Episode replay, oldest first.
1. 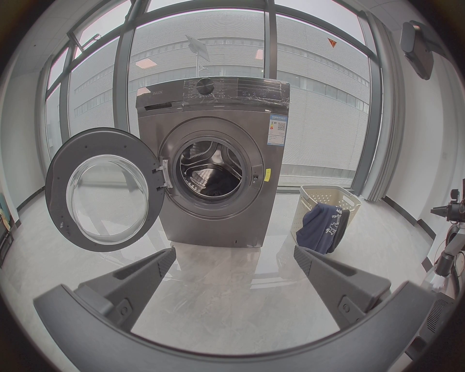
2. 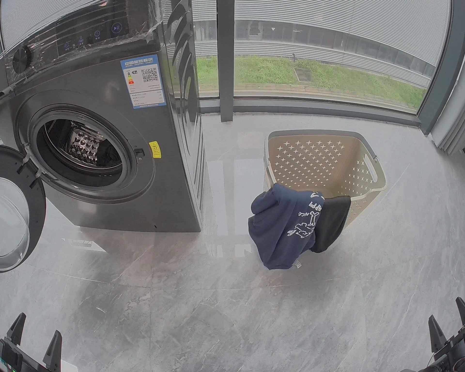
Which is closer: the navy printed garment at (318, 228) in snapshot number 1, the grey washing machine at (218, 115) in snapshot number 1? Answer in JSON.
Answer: {"result": "grey washing machine"}
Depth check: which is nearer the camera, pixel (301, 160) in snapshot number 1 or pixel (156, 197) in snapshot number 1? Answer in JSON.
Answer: {"result": "pixel (156, 197) in snapshot number 1"}
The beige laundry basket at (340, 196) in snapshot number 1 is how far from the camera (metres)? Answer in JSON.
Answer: {"result_m": 0.729}
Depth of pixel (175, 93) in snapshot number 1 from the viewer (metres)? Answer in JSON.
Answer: {"result_m": 0.360}
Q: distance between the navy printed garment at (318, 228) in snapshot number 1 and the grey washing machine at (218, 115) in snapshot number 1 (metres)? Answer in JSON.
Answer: {"result_m": 0.656}
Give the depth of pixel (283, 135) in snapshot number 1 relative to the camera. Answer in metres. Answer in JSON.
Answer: {"result_m": 0.428}
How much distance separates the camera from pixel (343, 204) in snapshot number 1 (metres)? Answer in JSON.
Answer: {"result_m": 0.697}
